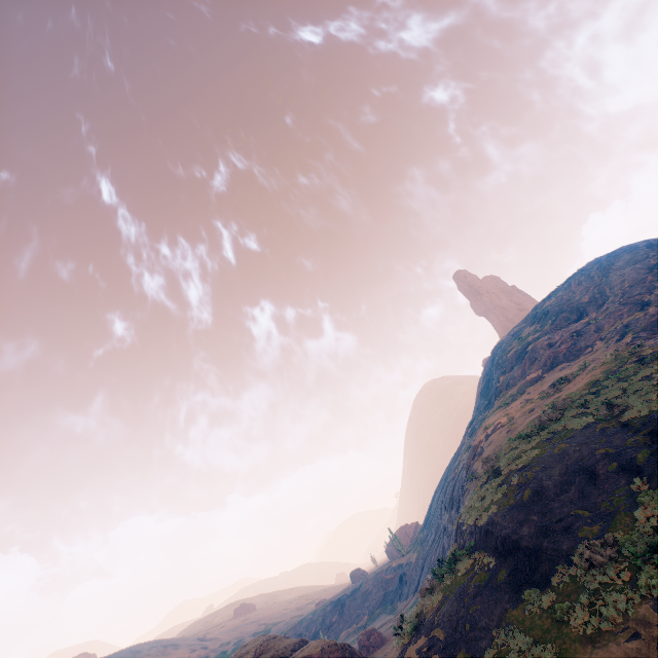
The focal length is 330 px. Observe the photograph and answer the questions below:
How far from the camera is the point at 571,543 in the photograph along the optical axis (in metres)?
11.2

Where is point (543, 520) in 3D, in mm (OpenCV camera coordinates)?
(8185, 7322, 12562)

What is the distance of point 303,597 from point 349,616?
3771 centimetres

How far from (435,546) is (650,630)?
35565 mm

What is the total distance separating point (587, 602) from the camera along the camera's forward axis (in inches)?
352

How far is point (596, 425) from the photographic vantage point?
15562mm

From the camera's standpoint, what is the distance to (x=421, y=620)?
13289 mm

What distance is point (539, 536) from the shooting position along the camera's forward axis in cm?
1217

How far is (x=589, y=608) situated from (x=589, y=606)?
6 centimetres

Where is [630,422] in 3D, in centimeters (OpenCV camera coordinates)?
(1302, 401, 1420)

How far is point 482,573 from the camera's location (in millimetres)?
12875

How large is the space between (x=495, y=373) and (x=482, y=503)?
1604 inches

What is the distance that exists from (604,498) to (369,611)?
51.3 meters

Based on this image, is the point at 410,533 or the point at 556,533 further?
the point at 410,533

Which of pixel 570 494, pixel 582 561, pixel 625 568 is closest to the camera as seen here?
pixel 625 568

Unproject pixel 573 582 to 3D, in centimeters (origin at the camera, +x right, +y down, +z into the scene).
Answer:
(750, 778, 1010)

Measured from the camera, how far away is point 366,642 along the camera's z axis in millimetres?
28250

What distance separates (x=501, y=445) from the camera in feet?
75.9

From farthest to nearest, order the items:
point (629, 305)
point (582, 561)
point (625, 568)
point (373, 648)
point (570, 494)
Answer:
point (629, 305)
point (373, 648)
point (570, 494)
point (582, 561)
point (625, 568)

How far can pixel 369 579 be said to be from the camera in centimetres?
5284

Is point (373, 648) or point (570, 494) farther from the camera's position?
point (373, 648)

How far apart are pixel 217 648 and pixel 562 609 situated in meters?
77.9

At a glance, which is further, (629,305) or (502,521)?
(629,305)
